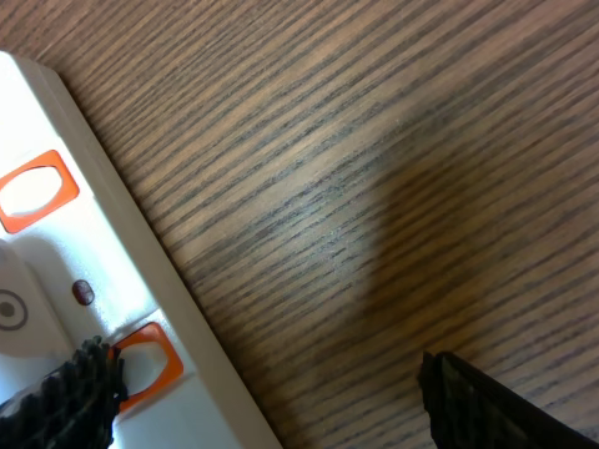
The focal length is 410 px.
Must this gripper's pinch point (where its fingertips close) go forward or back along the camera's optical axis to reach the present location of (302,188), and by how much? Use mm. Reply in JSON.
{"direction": "forward", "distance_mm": 18}

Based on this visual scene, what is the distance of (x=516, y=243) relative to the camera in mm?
103

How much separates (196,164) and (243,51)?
3.5cm

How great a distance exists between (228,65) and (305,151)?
0.034 m

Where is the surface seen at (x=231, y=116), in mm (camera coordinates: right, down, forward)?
(-20, -31, 115)

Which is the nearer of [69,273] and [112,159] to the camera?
[69,273]

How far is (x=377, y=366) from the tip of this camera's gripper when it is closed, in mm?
31

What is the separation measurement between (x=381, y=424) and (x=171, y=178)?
0.092 metres

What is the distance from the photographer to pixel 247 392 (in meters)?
0.116

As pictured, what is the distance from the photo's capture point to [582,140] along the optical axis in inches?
3.91

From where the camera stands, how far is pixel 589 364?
0.101 meters

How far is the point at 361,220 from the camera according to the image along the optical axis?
0.110m

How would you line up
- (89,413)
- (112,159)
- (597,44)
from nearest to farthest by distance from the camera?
1. (89,413)
2. (597,44)
3. (112,159)

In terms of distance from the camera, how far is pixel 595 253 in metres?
0.100

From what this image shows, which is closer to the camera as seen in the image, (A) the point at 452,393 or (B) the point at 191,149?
(A) the point at 452,393

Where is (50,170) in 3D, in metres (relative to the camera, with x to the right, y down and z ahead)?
(-0.068, -0.015, 0.106)

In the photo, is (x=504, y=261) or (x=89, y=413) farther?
(x=504, y=261)

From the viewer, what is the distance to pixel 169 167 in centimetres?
12.0

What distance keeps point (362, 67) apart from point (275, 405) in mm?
97

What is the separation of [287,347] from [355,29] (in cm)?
8.9

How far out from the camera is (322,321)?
113 mm

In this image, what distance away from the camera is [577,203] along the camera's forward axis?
100 millimetres

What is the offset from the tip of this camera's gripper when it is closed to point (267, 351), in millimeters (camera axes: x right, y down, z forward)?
(-4, 2, 22)

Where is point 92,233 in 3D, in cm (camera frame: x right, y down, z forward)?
(-5.5, 0.2, 10.5)

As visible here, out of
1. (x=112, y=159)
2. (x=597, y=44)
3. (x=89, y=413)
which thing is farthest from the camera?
(x=112, y=159)

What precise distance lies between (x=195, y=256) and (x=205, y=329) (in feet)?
0.071

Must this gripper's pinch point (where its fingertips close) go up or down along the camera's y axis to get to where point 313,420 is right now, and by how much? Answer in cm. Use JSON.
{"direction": "down", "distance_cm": 2.1}
